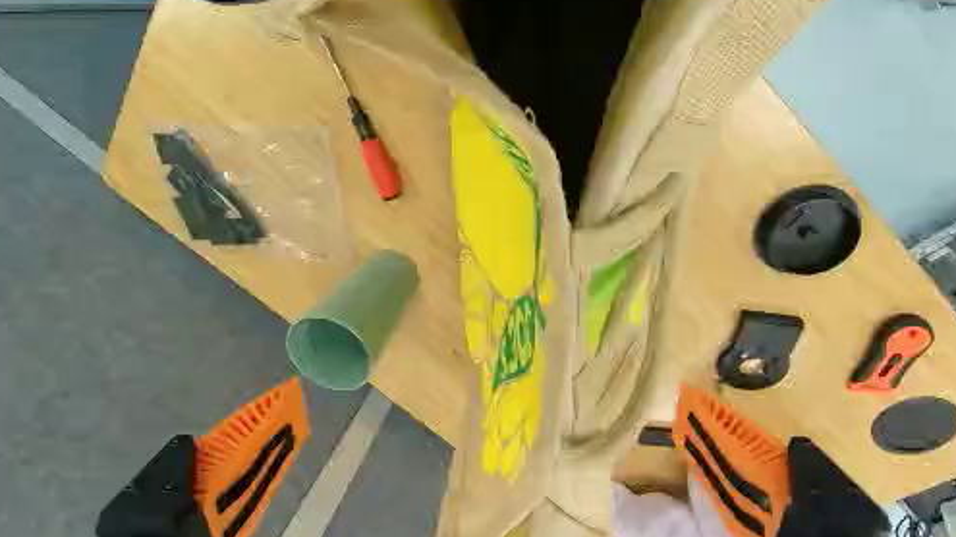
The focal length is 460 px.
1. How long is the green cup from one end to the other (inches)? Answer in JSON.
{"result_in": 6.7}
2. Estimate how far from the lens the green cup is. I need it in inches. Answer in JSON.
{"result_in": 20.1}
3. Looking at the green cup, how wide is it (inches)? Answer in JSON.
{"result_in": 2.9}
